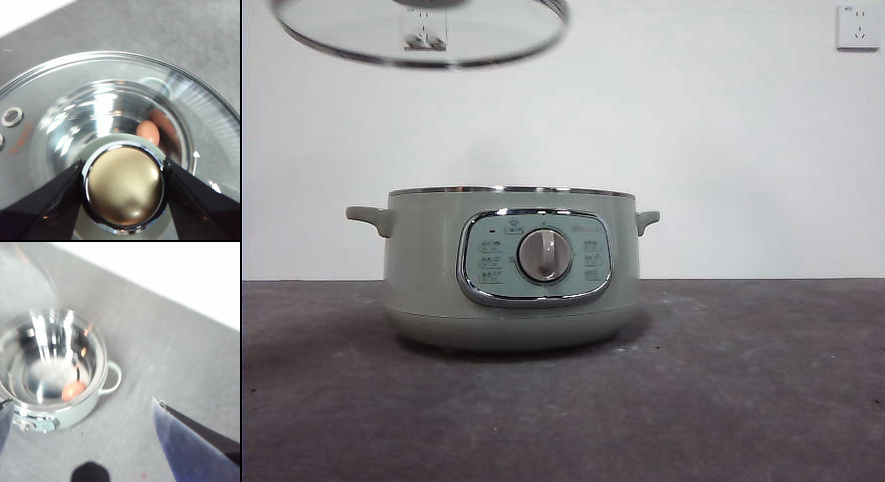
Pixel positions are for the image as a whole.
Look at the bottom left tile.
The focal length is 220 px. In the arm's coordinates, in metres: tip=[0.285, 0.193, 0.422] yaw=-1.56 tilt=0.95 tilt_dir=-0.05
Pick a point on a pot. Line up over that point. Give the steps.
Pot: pixel (79, 415)
Going straight down, the gripper lands at: (68, 478)
Offset right in the picture ≈ 0.013 m
Offset up in the picture ≈ 0.108 m
Picture right, in the arm's axes = (cos(yaw), sin(yaw)) = (cos(-1.56), sin(-1.56)) = (0.011, -1.000)
Picture up, in the arm's axes = (-sin(yaw), cos(yaw)) = (1.000, 0.011)
Move = offset right × picture right + offset up × picture up = 0.013 × (0.011, -1.000) + 0.108 × (1.000, 0.011) = (0.108, -0.012) m
Target = tip + move = (0.285, 0.193) + (0.108, -0.012) = (0.393, 0.181) m
Distance to move = √(0.108² + (-0.012)²) = 0.109 m
Lined up before moving (within 0.02 m)? 0.109 ≥ 0.02, so no
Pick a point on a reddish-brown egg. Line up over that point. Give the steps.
Reddish-brown egg: pixel (73, 390)
Going straight down, the gripper lands at: (68, 478)
Offset right in the picture ≈ -0.001 m
Offset up in the picture ≈ 0.151 m
Picture right, in the arm's axes = (cos(yaw), sin(yaw)) = (cos(-1.56), sin(-1.56)) = (0.011, -1.000)
Picture up, in the arm's axes = (-sin(yaw), cos(yaw)) = (1.000, 0.011)
Move = offset right × picture right + offset up × picture up = -0.001 × (0.011, -1.000) + 0.151 × (1.000, 0.011) = (0.151, 0.003) m
Target = tip + move = (0.285, 0.193) + (0.151, 0.003) = (0.436, 0.196) m
Distance to move = √(0.151² + 0.003²) = 0.151 m
Lined up before moving (within 0.02 m)? 0.151 ≥ 0.02, so no
